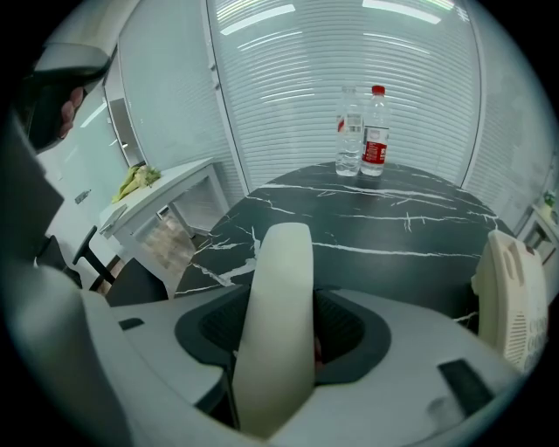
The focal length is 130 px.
1. Report the depth value at the spot at (x=286, y=321).
Approx. 3.5 in.
2. Out of the spot at (x=344, y=265) and the handset seen at (x=279, y=323), which is closer in?
The handset seen at (x=279, y=323).
3. Depth-wise, the spot at (x=348, y=132) or the spot at (x=254, y=223): which comes first?
The spot at (x=254, y=223).
4. Depth of the spot at (x=343, y=243) from the viewer?
Approx. 6.1 in.
5. Of the spot at (x=230, y=161) and the spot at (x=248, y=314), which one is farther from the camera?
The spot at (x=230, y=161).
6. Q: distance between the handset seen at (x=279, y=323) and the spot at (x=348, y=132)?
Approx. 14.0 in.
